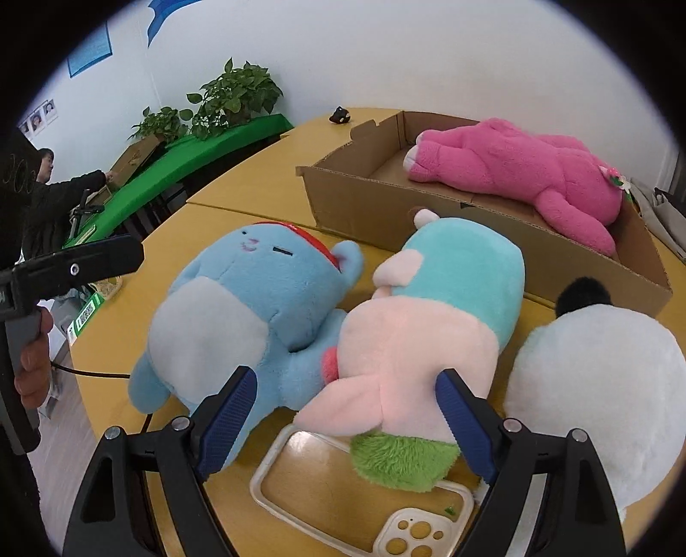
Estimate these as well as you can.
Work out how far the surface at (x=145, y=390) is from the camera's viewpoint. Answer in millimeters. Just the number.
=> 153
Find the depth of the surface at (x=318, y=449). Answer in millimeters. Just the number.
=> 171
Say whether the surface at (x=162, y=118) sits closer to the lens than the surface at (x=467, y=213) does. True or false?
=> false
